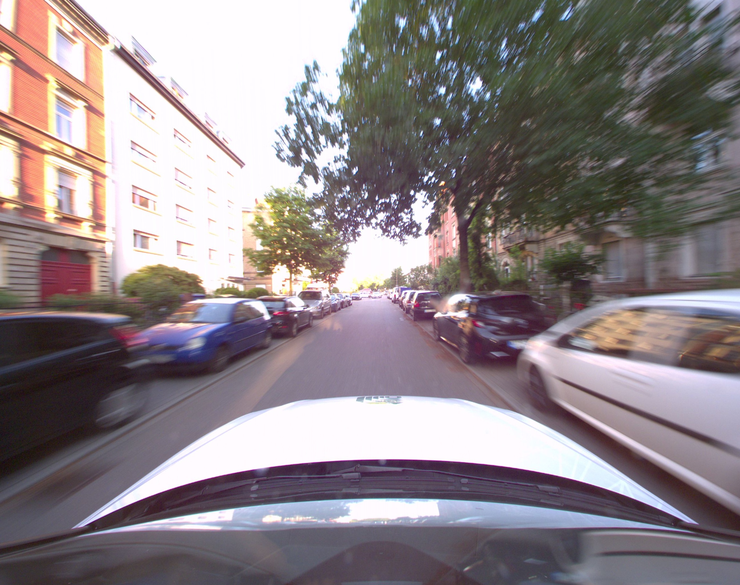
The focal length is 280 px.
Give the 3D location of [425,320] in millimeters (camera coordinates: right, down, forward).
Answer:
(2449, 1451, 13493)

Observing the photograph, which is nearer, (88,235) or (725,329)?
(725,329)

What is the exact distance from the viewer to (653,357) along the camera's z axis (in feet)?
6.68

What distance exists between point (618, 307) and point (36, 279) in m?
20.0

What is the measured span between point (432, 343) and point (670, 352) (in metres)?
6.17

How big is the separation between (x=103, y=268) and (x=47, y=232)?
10.0ft

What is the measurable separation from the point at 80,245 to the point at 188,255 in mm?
8420

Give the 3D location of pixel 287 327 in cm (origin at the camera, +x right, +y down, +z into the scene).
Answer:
(-294, 122, 927)

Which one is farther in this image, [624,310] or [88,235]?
[88,235]

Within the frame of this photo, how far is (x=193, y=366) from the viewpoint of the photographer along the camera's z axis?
16.6 feet

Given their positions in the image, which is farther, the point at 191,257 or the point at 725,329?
the point at 191,257

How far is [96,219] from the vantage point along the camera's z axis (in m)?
15.2

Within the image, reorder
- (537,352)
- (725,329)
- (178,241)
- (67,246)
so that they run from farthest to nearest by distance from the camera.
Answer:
(178,241) → (67,246) → (537,352) → (725,329)

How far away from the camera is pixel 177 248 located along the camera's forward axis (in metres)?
21.5

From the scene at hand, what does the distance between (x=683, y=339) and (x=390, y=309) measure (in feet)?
68.2

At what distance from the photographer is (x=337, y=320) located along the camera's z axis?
15070mm

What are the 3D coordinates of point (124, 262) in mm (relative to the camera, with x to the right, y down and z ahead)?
(-15227, -1729, 16827)

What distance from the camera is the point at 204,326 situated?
5.73 m

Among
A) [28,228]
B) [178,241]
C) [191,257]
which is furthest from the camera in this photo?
[191,257]

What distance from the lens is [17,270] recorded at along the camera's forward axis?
1179 cm

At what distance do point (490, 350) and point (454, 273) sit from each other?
39.2ft

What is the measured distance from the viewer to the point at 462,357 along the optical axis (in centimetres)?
588

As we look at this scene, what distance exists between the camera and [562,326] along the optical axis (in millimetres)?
3083
